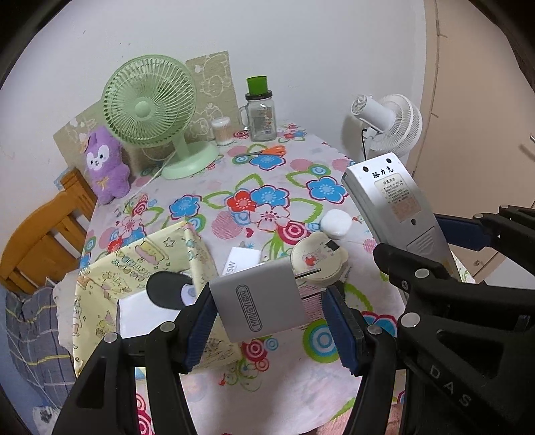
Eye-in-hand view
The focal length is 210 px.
Please tell me the depth of the bear-shaped case as seen from the camera. In cm, please. Round it. Digits only. -> 28
Which sits in front relative to the camera, the white puff or the grey plug-in charger at (257, 301)? -> grey plug-in charger
Find the distance between the white charger at (241, 259) and the camera. In cm, please. Round it. Digits only. -> 27
Edge to edge, how wide is the white puff? In cm, please. Round it. Digits only. -> 5
